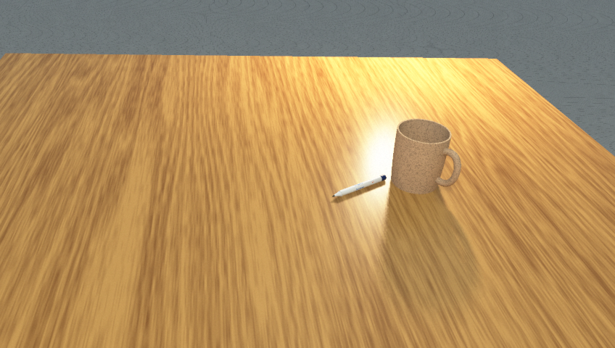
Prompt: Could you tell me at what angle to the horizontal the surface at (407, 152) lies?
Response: 89°

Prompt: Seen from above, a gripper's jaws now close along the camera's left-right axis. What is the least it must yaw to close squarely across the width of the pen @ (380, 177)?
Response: 51°

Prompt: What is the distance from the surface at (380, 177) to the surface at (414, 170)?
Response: 59 millimetres

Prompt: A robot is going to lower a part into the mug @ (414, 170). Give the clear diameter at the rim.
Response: 73 millimetres

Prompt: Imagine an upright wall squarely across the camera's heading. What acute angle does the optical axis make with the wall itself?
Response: 58°

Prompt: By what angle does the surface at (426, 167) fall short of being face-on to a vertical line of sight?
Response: 88°

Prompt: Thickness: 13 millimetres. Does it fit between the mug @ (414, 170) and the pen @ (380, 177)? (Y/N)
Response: N

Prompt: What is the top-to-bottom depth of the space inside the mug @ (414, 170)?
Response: 84 millimetres

